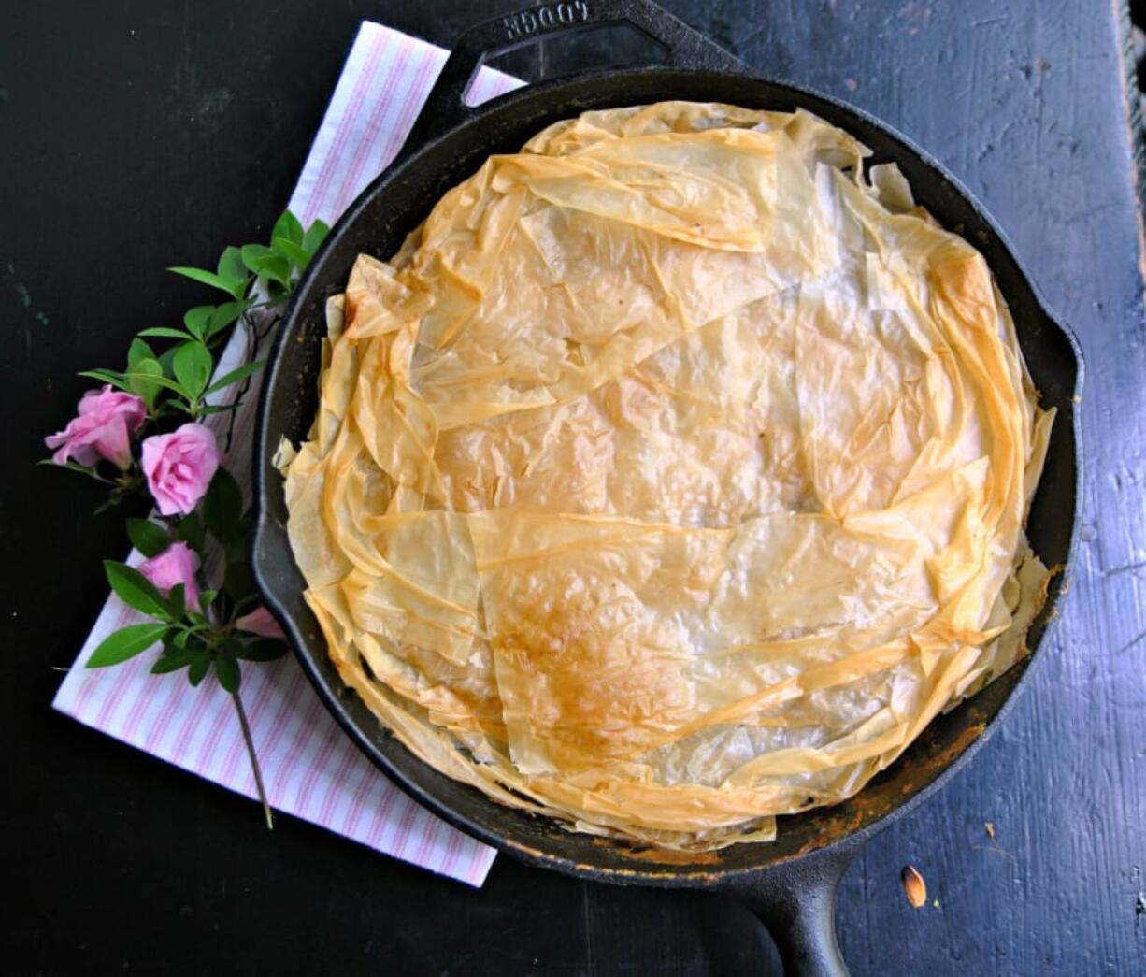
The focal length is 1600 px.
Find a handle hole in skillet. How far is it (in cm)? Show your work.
Pixel: (576, 56)
Opposite edges: (465, 93), (653, 40)
Size in pixels = sqrt((653 - 465)^2 + (93 - 40)^2) = 195 px
Physical size ≈ 8.2 cm
Distance = focal length * physical size / size in pixels = 1600 * 8.2 / 195 = 67.3 cm
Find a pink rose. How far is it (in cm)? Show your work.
Pixel: (100, 429)
Opposite edges: (53, 460), (142, 401)
Size in pixels = sqrt((142 - 53)^2 + (460 - 401)^2) = 107 px
Physical size ≈ 4.1 cm
Distance = focal length * physical size / size in pixels = 1600 * 4.1 / 107 = 61.3 cm
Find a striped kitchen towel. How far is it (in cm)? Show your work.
Pixel: (279, 689)
Opposite edges: (252, 813), (369, 29)
Size in pixels = sqrt((369 - 252)^2 + (813 - 29)^2) = 793 px
Physical size ≈ 31.8 cm
Distance = focal length * physical size / size in pixels = 1600 * 31.8 / 793 = 64.2 cm
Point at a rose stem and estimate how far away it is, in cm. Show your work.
Pixel: (253, 759)
Opposite edges: (235, 692), (272, 830)
Size in pixels = sqrt((272 - 235)^2 + (830 - 692)^2) = 143 px
Physical size ≈ 5.7 cm
Distance = focal length * physical size / size in pixels = 1600 * 5.7 / 143 = 63.8 cm
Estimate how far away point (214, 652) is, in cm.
62.4
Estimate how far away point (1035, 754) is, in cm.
66.6
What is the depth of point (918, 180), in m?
0.593
